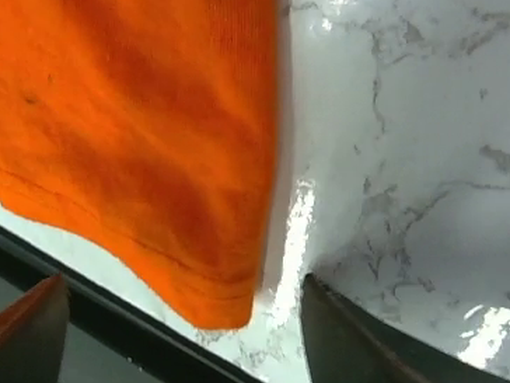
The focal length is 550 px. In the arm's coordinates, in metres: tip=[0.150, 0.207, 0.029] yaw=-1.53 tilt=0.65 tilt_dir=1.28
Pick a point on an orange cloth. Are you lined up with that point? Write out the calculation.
Orange cloth: at (60, 35)
Where the gripper would land if it went straight down: (194, 278)
Gap right in the picture ≈ -0.049 m
Gap up in the picture ≈ 0.056 m
Picture right, in the arm's axes = (cos(yaw), sin(yaw)) = (cos(-1.53), sin(-1.53)) = (0.041, -0.999)
Picture up, in the arm's axes = (-sin(yaw), cos(yaw)) = (0.999, 0.041)
Move = gap right × picture right + gap up × picture up = -0.049 × (0.041, -0.999) + 0.056 × (0.999, 0.041) = (0.054, 0.051) m
Goal = tip + move = (0.150, 0.207) + (0.054, 0.051) = (0.204, 0.258) m
Length of the move = √(0.054² + 0.051²) = 0.074 m
Lined up (within 0.02 m)? 0.074 ≥ 0.02, so no
